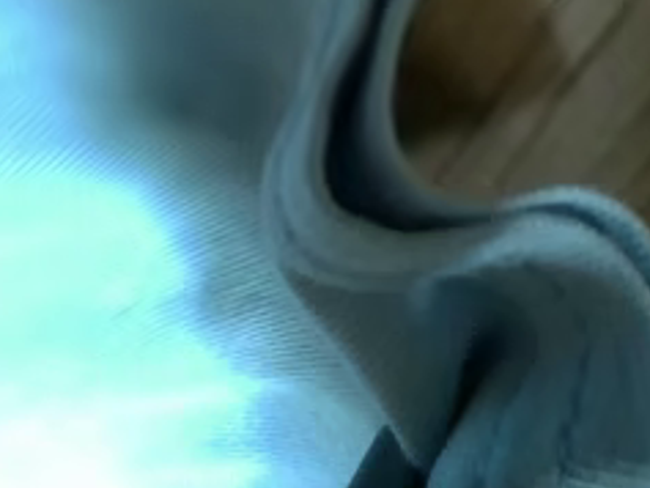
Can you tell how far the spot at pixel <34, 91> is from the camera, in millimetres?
About 90 mm.
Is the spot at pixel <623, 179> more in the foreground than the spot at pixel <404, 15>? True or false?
False.
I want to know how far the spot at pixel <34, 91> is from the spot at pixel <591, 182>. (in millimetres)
About 65 mm.
